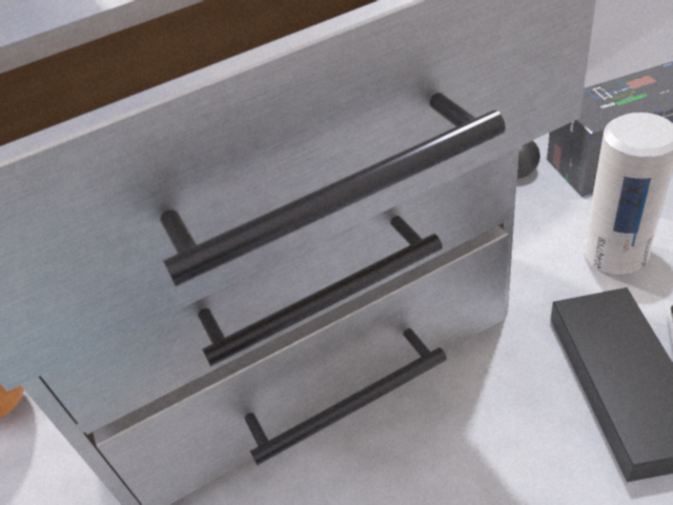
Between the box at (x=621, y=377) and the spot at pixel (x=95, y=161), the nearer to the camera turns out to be the spot at pixel (x=95, y=161).
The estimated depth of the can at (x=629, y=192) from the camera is 506 millimetres.
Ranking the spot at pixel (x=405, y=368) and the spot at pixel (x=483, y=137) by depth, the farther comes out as the spot at pixel (x=405, y=368).
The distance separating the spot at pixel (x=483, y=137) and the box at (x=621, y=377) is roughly 284 millimetres.
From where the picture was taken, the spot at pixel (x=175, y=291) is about 290 millimetres away.
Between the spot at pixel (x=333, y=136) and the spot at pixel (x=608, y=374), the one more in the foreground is the spot at pixel (x=333, y=136).
